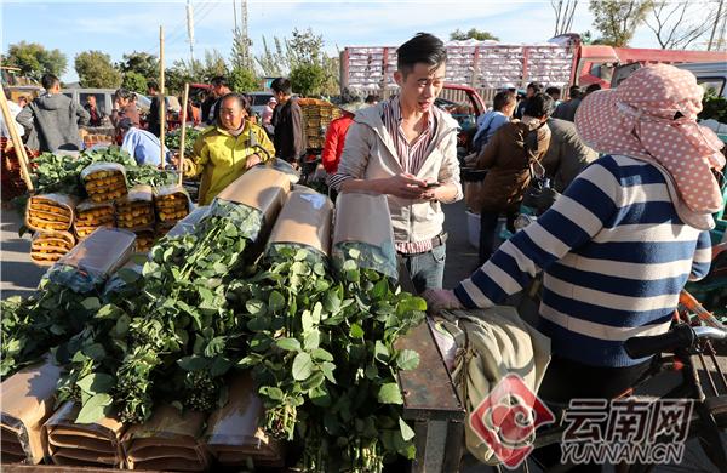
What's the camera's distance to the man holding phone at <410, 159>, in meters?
1.834 meters

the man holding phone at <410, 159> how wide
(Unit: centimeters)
39.1 centimeters

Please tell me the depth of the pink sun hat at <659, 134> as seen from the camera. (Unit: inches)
49.4 inches

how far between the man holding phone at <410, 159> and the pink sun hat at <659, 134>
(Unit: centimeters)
78.4 centimeters

